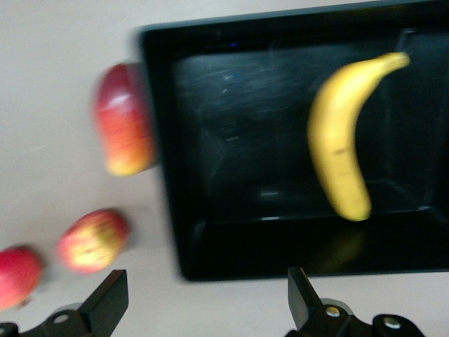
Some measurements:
The left/right gap between the gripper fingers and the apple at pixel column 91, row 245 measures 149 millimeters to the left.
Aligning the claw with the box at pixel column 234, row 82 in the gripper frame takes 19 millimeters to the right and 149 millimeters up.
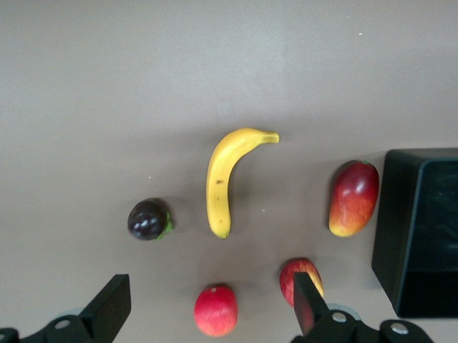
The left/right gap between the gripper fingers and the dark purple fruit measures 114 millimeters to the left.
Aligning the claw with the banana in the gripper frame takes 29 millimeters to the right and 91 millimeters up.
